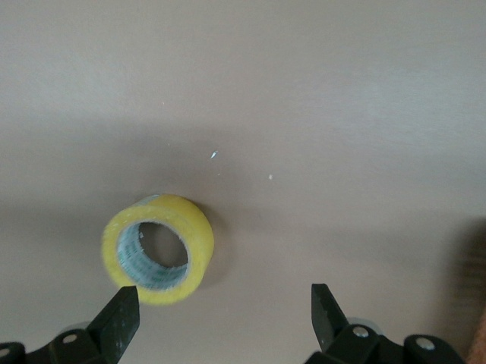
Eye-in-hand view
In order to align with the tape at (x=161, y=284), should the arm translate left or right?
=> left
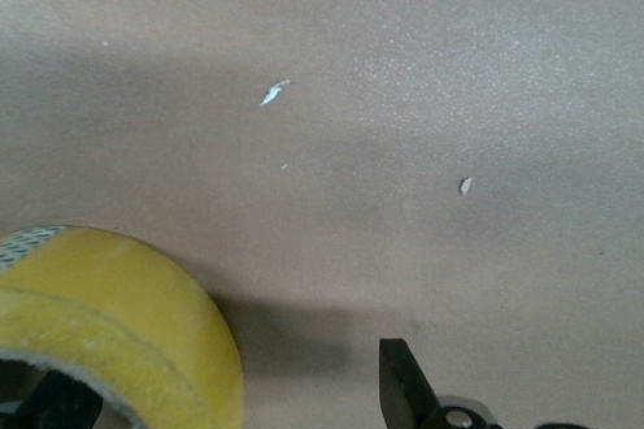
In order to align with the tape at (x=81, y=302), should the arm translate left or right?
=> left
